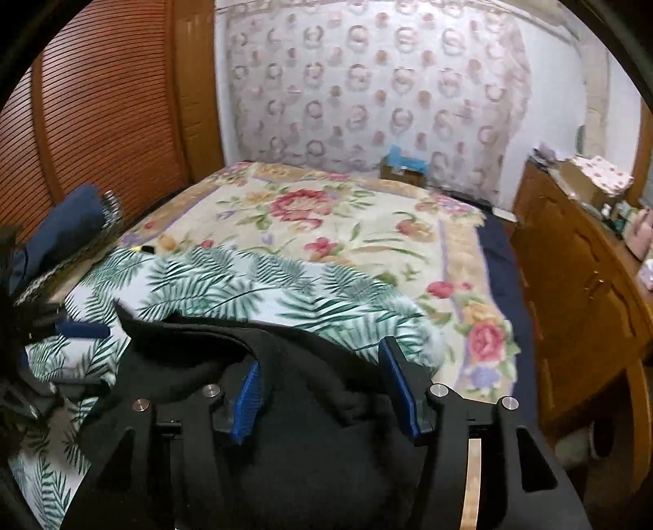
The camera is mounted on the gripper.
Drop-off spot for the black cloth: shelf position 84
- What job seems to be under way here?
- Handling a black cloth on a bed
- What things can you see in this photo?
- A bed with floral and leaf-print fabric, a black cloth, a patterned curtain, wooden furniture, some boxes and a gripper.
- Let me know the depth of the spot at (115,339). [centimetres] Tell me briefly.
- Roughly 17.2 centimeters.
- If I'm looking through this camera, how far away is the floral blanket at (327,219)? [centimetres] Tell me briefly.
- Estimated at 88.9 centimeters.
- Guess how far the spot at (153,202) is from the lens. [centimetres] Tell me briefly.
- Looks like 96.9 centimeters.
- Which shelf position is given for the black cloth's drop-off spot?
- Shelf position 84
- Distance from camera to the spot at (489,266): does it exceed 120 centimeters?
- No
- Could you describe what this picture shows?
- A gripper with blue-tipped jaws is at a black cloth on a bed covered in floral and leaf-print fabric, with a patterned curtain behind and a wooden cabinet to the right.
